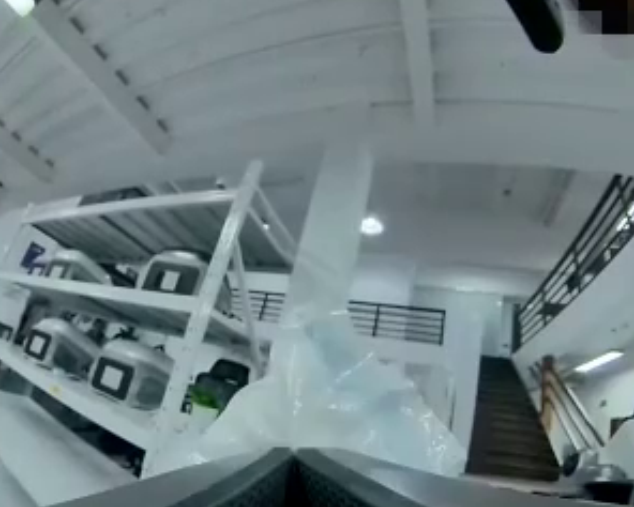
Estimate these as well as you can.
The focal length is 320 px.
Estimate the distance from the camera to the spot at pixel (249, 212). Measure in m. Reply in plain English.
Its depth is about 1.22 m.
Quick one: depth of the spot at pixel (457, 103)? Measure in m. Reply in plain English.
It's about 1.75 m away.
Distance of the spot at pixel (510, 69) from the lens? Measure in m. Reply in plain English.
1.48 m or so.
What's the range from the camera to the spot at pixel (508, 225)? Measure in m. Reply in plain English.
Estimated at 6.88 m.
